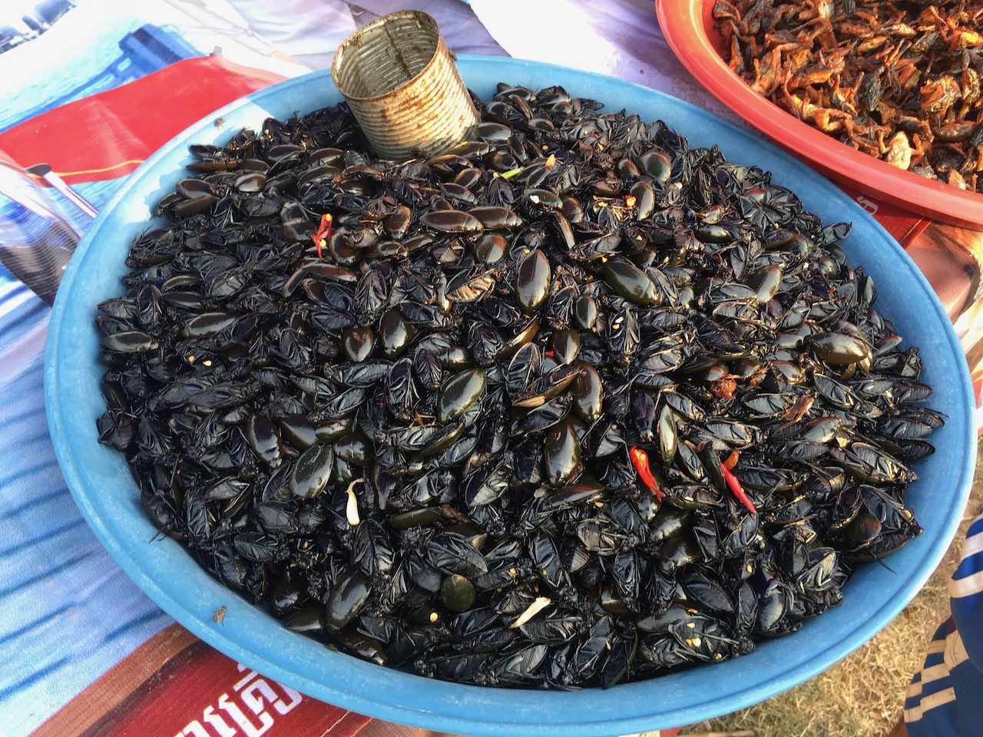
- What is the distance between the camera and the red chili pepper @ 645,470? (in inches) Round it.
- 13 inches
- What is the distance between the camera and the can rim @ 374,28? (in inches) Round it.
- 19 inches
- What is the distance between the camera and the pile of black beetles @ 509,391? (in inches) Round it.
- 13 inches
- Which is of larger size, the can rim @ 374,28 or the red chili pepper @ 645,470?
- the can rim
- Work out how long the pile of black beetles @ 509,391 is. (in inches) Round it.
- 16 inches
